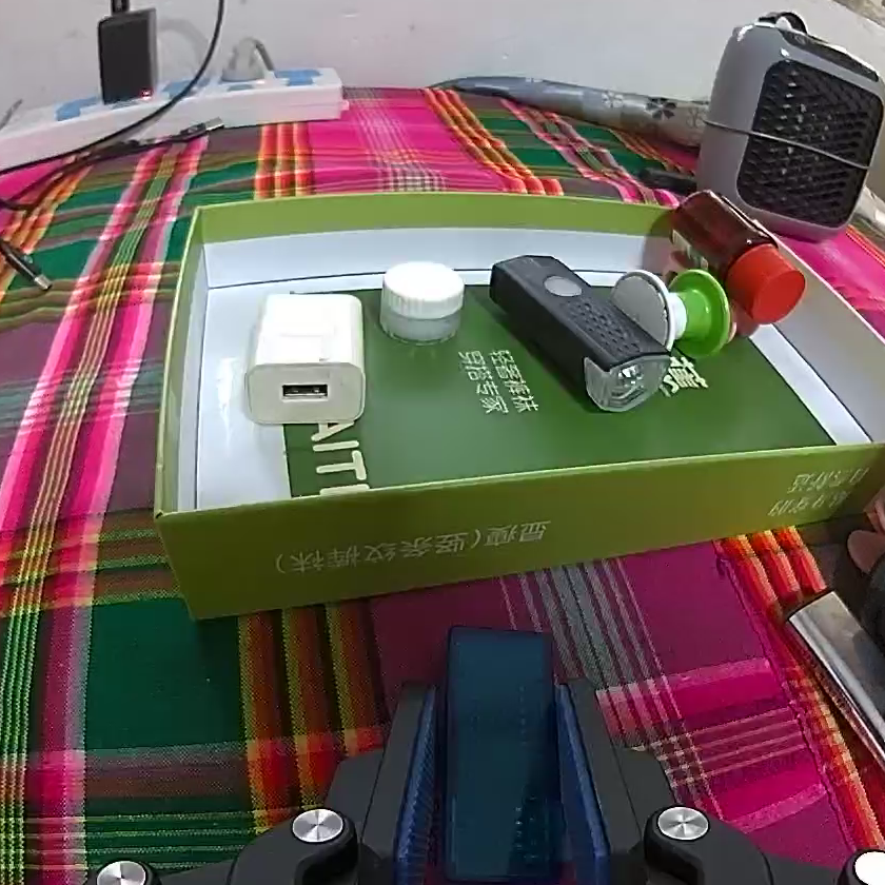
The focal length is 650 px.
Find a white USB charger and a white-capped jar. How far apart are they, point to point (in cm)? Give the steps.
White USB charger: pixel (309, 355), depth ~ 16.2 cm
White-capped jar: pixel (425, 302), depth ~ 19.3 cm
Gap across the image ~ 3.7 cm
Depth gap = 19.3 - 16.2 = 3.1 cm
Straight-line distance = sqrt(gap across the image**2 + depth gap**2) = sqrt(3.7**2 + 3.1**2) = 4.8 cm
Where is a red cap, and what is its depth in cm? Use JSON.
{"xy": [746, 266], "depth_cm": 21.0}
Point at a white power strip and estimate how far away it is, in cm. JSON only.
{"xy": [184, 114], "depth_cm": 32.5}
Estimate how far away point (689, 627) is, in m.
0.155
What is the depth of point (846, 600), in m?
0.170
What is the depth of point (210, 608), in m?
0.130
